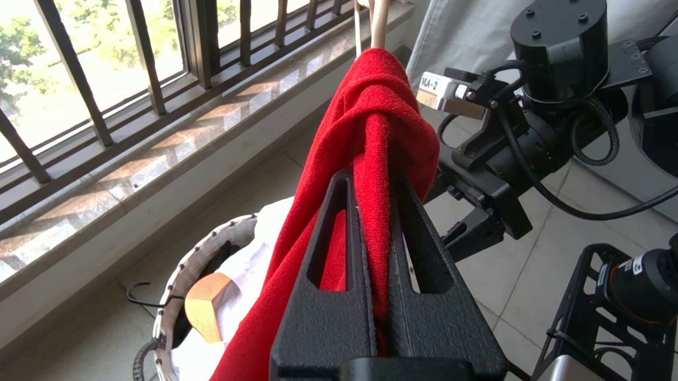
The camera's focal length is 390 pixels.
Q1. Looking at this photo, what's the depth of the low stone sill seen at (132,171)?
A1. Roughly 81.6 cm from the viewpoint.

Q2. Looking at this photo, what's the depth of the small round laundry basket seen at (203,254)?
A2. Roughly 70.9 cm from the viewpoint.

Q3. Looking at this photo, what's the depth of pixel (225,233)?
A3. Roughly 73.1 cm from the viewpoint.

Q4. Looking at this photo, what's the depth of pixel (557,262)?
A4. Roughly 125.4 cm from the viewpoint.

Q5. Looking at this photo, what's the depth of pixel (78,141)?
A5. Roughly 76.5 cm from the viewpoint.

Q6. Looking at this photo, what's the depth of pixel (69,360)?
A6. Roughly 84.1 cm from the viewpoint.

